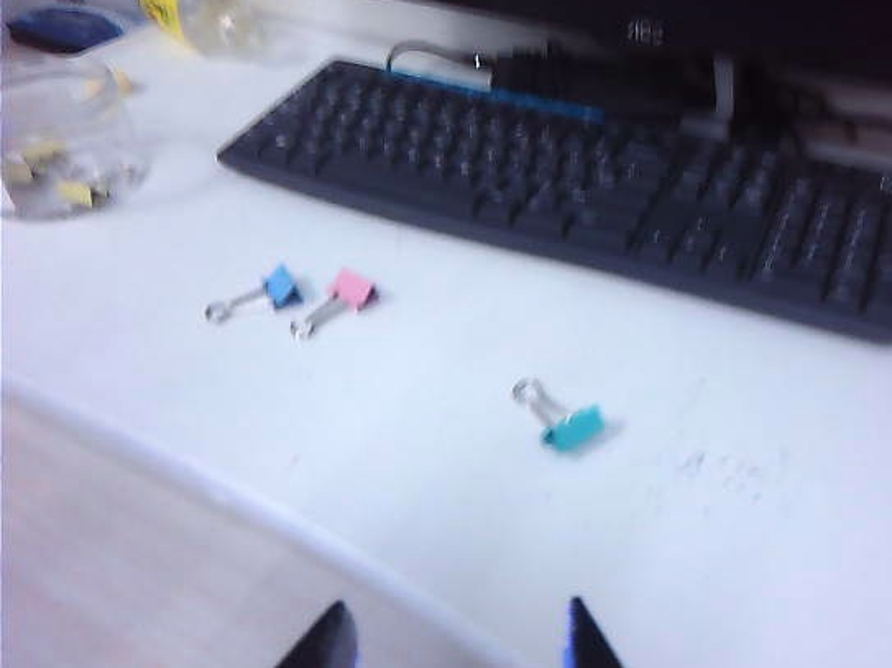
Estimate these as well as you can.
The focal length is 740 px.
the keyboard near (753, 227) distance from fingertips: 0.37 m
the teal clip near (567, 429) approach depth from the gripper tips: 0.19 m
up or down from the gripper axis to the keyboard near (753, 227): Down
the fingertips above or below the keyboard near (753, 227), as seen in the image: Below
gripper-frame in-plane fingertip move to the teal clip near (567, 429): Right by 0.02 m; down by 0.13 m
